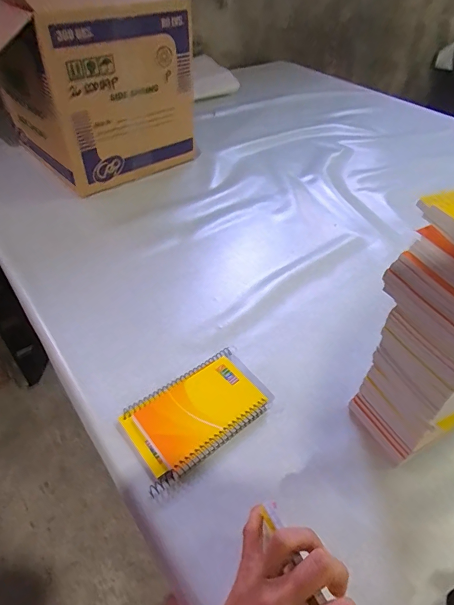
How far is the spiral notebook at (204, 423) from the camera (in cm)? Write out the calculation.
Opposite edges: (138, 455), (253, 374)
Real size ≈ 15.9 cm
Size in the image = √((253 - 138)² + (455 - 374)²) = 141 px
Focal length ≈ 380 px
Distance from the camera = focal length × real size / size in the image = 380 × 15.9 / 141 = 42.9 cm
